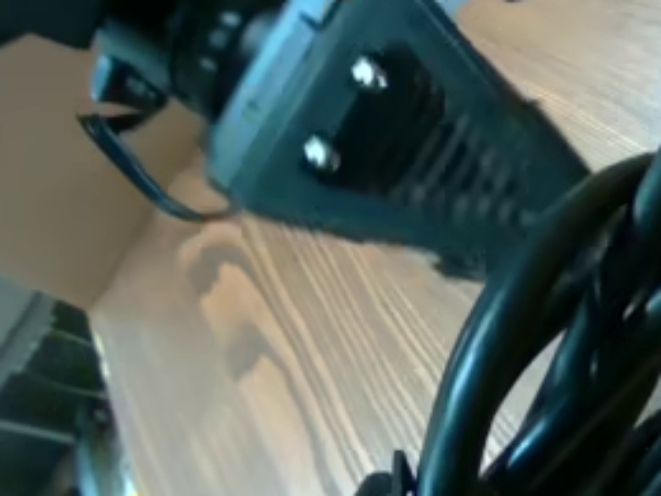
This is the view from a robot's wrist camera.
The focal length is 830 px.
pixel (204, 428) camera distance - 66.3 centimeters
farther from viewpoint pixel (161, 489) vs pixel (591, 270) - Pixel (161, 489)
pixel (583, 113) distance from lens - 46.5 centimeters
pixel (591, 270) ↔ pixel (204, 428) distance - 58.9 centimeters
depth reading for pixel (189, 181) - 86.8 centimeters
